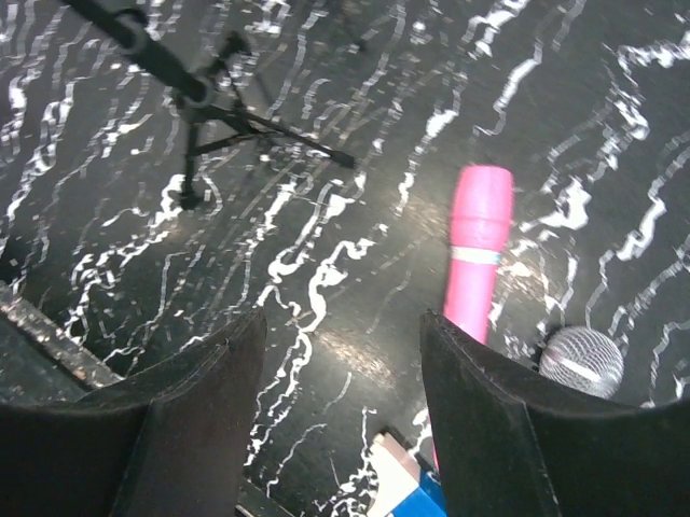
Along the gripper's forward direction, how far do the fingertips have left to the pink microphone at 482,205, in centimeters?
Roughly 14.8 centimeters.
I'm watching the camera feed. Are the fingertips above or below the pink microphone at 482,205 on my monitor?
The fingertips appear below the pink microphone at 482,205 in the 2D image.
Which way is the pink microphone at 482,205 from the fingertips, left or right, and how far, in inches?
Estimate: 3.9 inches right.
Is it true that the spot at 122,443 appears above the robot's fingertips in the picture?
No.
